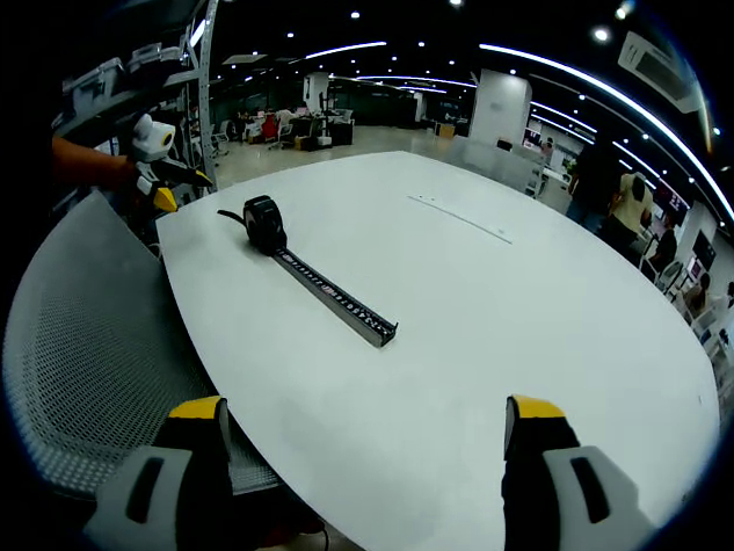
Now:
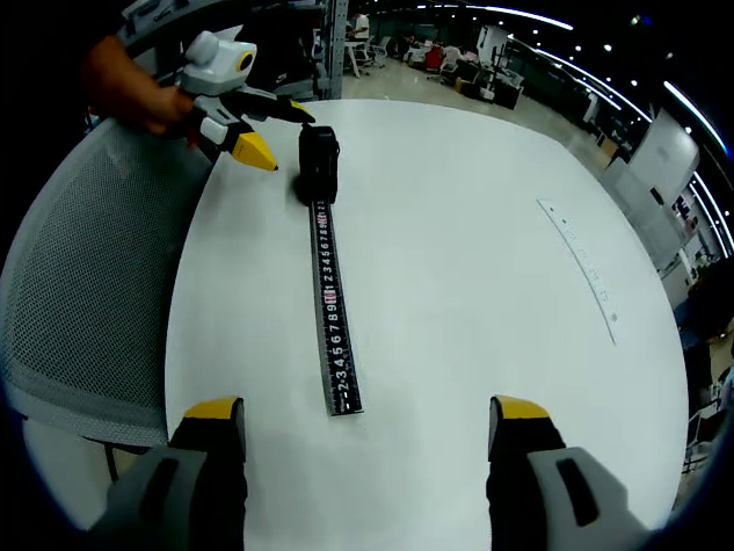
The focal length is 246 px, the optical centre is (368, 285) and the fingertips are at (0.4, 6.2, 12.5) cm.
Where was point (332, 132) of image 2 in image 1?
[266, 198]
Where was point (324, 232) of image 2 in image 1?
[295, 264]
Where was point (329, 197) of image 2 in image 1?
[283, 244]
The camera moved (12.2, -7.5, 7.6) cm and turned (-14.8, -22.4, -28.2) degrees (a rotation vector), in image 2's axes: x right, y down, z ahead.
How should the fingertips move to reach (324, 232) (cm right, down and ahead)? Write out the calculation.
In image 1: (295, 264)
Lens distortion: small
Without the rotation = (295, 264) rotated by (14.8, 22.4, 28.2) degrees = (424, 190)
Parallax in x = 424 - 324 = 100 px
Pixels from centre = 424 - 368 = 56 px
Depth = (focal length × move right - pixels from centre × move ahead) / parallax = (246 × 12.2 - 56 × 7.6) / 100 = (3001.2 - 425.6) / 100 = 2575.6 / 100 = 25.8 cm
Right of the camera ≈ -4.8 cm
Down from the camera ≈ -5.7 cm
From the fingertips = (right, down, depth) - fingertips = (-4.8, -5.7, 25.8) - (0.4, 6.2, 12.5) = (-5.2, -11.9, 13.3) cm
Between the fingers? no
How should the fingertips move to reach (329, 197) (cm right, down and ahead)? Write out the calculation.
In image 1: (283, 244)
Lens distortion: small
Without the rotation = (283, 244) rotated by (14.8, 22.4, 28.2) degrees = (423, 164)
Parallax in x = 423 - 329 = 94 px
Pixels from centre = 423 - 368 = 55 px
Depth = (focal length × move right - pixels from centre × move ahead) / parallax = (246 × 12.2 - 55 × 7.6) / 94 = (3001.2 - 418) / 94 = 2583.2 / 94 = 27.5 cm
Right of the camera ≈ -4.6 cm
Down from the camera ≈ -10.4 cm
From the fingertips = (right, down, depth) - fingertips = (-4.6, -10.4, 27.5) - (0.4, 6.2, 12.5) = (-5.0, -16.6, 15.0) cm
Between the fingers? no
